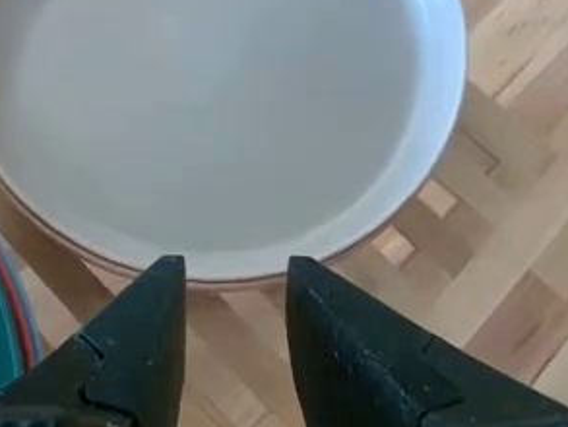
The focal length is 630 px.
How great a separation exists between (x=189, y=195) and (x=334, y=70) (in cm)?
7.3

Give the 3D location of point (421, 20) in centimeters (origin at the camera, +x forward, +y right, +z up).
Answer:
(24.0, 5.0, 7.2)

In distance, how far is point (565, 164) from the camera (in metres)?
0.47

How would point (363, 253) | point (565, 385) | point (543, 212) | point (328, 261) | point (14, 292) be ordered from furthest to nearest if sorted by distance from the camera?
point (543, 212) → point (565, 385) → point (363, 253) → point (328, 261) → point (14, 292)

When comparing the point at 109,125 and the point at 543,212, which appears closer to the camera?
the point at 109,125

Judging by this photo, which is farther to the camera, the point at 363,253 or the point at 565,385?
the point at 565,385

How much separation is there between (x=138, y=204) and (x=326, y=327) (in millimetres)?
147

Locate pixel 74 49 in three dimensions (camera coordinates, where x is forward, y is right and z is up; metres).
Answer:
(0.228, -0.080, 0.063)

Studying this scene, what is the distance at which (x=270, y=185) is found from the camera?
0.23 m

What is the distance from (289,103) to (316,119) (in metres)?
0.01

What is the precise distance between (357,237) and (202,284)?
0.05 meters

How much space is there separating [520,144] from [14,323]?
203 mm

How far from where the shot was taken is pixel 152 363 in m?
0.07

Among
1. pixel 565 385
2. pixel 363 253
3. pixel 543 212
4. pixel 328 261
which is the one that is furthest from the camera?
pixel 543 212

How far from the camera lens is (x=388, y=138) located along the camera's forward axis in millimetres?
236

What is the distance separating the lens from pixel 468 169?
25.8 centimetres

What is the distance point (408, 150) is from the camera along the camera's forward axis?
9.10 inches

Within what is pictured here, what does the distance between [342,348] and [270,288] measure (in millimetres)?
149

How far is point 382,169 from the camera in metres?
0.23

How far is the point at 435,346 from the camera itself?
77 mm

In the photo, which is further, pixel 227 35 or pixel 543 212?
pixel 543 212

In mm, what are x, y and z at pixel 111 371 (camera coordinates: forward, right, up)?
(64, -18, -16)

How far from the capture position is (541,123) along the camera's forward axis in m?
0.47
